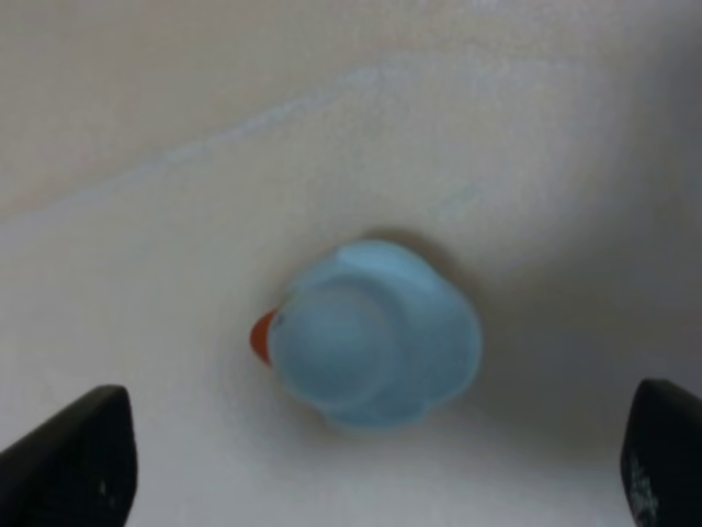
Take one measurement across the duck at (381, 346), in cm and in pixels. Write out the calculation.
True size: about 5.4 cm
Edges: (298, 274), (444, 401)
Apparent size = sqrt((444 - 298)^2 + (401 - 274)^2) = 194 px
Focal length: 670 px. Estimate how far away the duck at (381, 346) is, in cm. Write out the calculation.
Depth = focal length * true size / apparent size = 670 * 5.4 / 194 = 18.6 cm
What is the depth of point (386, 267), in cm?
18.5
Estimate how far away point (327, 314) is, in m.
0.172
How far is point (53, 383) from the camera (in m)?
0.198
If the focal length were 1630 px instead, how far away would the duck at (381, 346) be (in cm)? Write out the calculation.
Depth = focal length * true size / apparent size = 1630 * 5.4 / 194 = 45.4 cm
